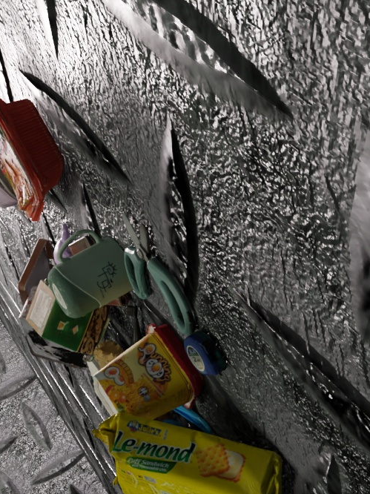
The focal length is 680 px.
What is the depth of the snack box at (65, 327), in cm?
117.2
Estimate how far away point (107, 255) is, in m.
1.055
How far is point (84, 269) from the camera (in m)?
0.928
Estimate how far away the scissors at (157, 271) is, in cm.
85.2
